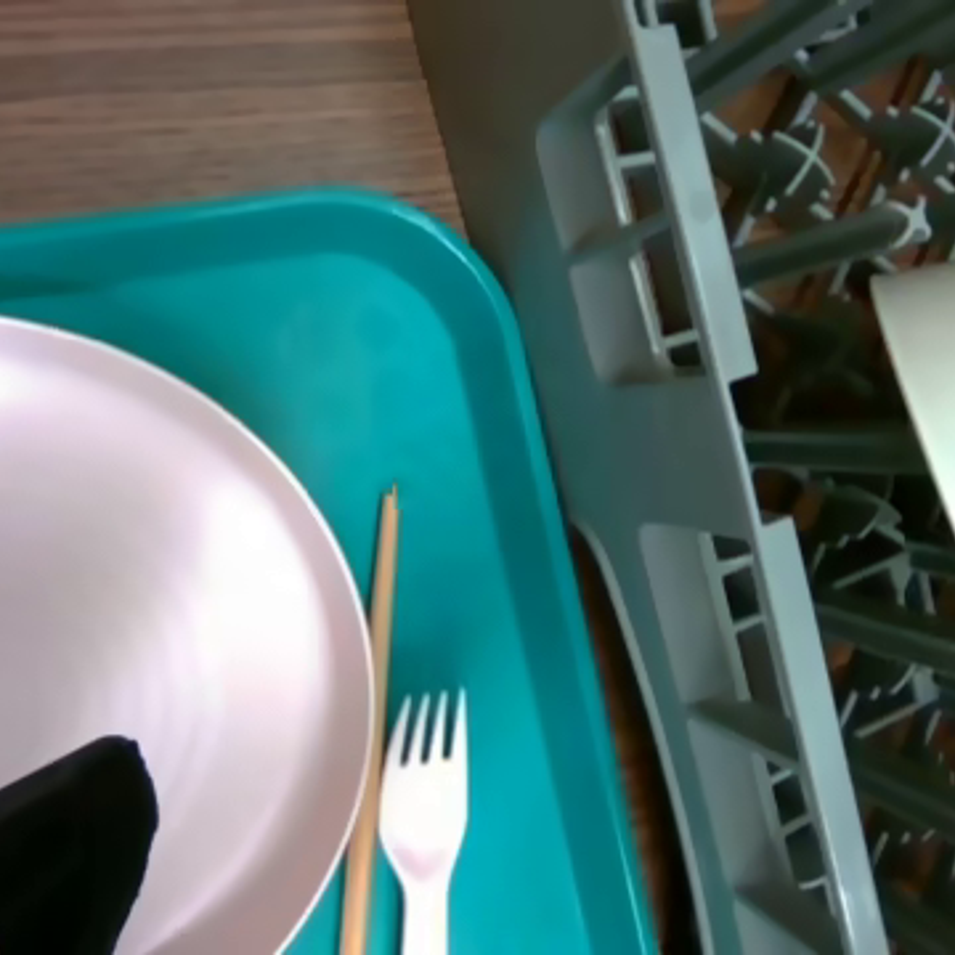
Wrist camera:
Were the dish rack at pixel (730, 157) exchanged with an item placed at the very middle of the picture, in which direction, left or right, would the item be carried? right
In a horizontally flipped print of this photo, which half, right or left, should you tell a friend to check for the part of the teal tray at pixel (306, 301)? right
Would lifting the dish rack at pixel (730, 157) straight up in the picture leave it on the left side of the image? no
